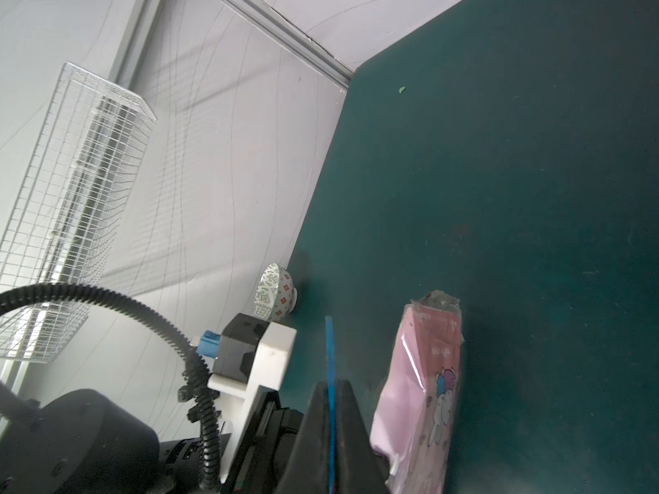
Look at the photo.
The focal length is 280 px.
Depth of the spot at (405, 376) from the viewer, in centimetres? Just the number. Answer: 19.0
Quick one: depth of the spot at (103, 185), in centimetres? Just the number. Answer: 46.3
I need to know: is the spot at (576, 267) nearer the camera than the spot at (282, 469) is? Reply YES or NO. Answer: NO
